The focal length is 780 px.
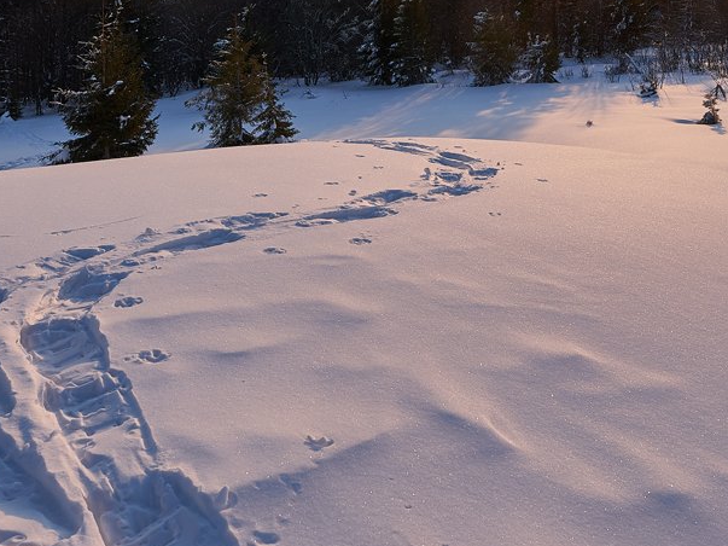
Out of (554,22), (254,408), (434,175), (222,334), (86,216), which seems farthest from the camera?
(554,22)

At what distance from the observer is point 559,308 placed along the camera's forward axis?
510cm

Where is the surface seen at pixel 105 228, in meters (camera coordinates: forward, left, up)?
(6.84, 2.15, 0.38)

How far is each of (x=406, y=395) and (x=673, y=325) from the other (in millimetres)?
1920

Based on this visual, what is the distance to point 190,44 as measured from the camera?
4664 centimetres

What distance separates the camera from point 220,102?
74.5 ft

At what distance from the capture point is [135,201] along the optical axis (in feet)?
25.8

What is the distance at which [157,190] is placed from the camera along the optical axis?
836 cm

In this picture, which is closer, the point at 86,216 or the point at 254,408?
the point at 254,408

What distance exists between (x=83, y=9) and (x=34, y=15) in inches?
98.2

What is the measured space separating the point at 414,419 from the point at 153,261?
116 inches

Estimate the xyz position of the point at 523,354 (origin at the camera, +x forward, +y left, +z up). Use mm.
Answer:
(4480, -934, -472)

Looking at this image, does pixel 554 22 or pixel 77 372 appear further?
pixel 554 22

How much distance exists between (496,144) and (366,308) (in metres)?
7.21

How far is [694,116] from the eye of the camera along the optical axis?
867 inches

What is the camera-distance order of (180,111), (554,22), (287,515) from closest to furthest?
(287,515), (180,111), (554,22)

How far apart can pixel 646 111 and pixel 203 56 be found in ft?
99.4

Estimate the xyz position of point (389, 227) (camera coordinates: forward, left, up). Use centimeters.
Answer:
(671, -23, 39)

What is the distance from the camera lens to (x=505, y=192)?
8.06 metres

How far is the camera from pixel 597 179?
28.8 ft

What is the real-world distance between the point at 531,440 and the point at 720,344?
1.64 m

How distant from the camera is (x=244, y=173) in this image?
29.8 ft
